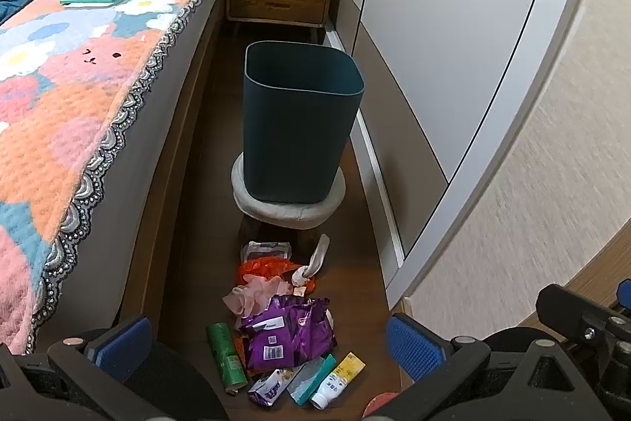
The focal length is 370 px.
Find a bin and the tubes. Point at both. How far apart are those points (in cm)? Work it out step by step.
Bin: at (301, 122), depth ≈ 65.1 cm
Tubes: at (336, 382), depth ≈ 73.0 cm
Difference across the image ≈ 52.2 cm
Depth difference = 73.0 - 65.1 = 7.9 cm
Total distance = sqrt(difference across the image^2 + depth difference^2) = sqrt(52.2^2 + 7.9^2) = 52.8 cm
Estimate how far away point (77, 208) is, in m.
0.391
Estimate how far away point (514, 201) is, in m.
0.471
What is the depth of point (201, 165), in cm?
111.8
